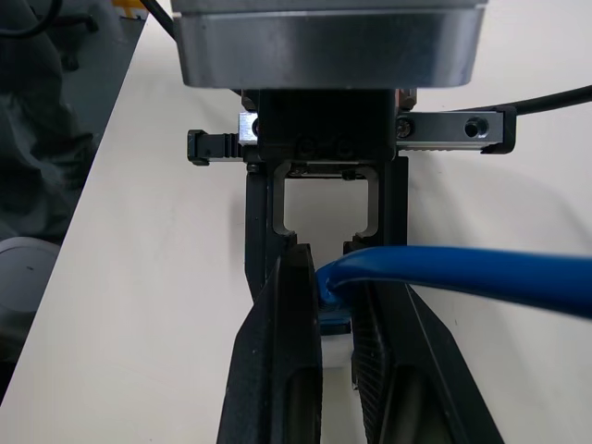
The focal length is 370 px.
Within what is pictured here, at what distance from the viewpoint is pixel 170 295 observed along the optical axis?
0.158m

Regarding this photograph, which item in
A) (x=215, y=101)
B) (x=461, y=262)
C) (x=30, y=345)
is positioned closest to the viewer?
(x=461, y=262)

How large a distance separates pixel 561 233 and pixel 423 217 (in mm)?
68

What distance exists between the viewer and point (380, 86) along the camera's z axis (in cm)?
6.7

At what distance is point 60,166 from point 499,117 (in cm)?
103.2

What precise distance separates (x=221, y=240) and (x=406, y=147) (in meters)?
0.095

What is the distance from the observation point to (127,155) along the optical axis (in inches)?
7.95

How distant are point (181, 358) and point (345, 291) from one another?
94 millimetres

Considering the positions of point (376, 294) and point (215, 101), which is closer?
point (376, 294)

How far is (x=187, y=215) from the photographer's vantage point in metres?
0.181

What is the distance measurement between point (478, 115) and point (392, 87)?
0.060m

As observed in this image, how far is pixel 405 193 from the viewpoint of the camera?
115 mm

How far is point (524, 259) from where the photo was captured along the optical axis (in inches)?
1.76

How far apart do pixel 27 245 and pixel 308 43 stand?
0.323 metres

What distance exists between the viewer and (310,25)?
63 mm

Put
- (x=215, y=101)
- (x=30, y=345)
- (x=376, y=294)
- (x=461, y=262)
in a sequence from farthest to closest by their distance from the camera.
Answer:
(x=215, y=101)
(x=30, y=345)
(x=376, y=294)
(x=461, y=262)

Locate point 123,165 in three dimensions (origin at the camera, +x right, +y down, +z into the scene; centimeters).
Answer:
(-9.2, -3.1, 19.8)

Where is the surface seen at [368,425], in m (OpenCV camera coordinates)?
(0.015, 0.040, 0.071)

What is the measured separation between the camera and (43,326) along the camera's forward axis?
149mm

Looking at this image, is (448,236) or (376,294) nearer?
(376,294)

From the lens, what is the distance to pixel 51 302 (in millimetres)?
155

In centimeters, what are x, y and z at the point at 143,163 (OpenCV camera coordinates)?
(-8.1, -3.3, 20.0)
